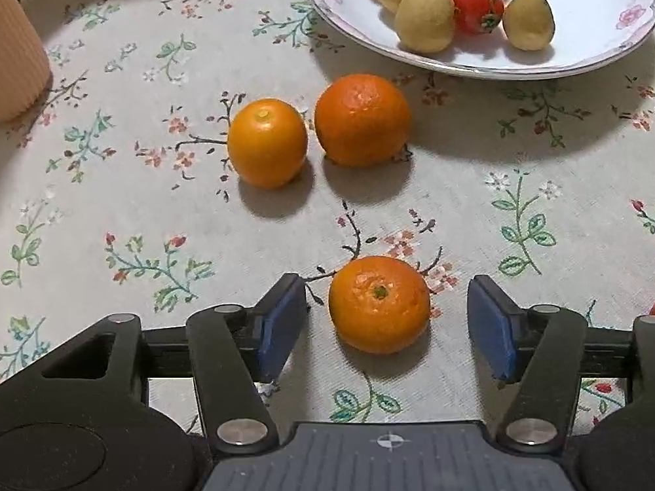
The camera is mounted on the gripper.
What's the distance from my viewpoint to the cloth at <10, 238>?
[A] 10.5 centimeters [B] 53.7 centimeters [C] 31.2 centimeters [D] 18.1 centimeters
[D] 18.1 centimeters
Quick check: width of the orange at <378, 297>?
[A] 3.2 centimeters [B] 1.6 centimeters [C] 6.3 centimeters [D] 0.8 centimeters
[A] 3.2 centimeters
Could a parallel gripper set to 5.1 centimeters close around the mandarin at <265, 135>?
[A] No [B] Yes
[B] Yes
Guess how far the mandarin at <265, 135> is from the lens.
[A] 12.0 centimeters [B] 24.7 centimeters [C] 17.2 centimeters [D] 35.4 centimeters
[C] 17.2 centimeters
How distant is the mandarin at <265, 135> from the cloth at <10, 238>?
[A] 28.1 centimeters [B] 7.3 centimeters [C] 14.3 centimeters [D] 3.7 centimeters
[C] 14.3 centimeters
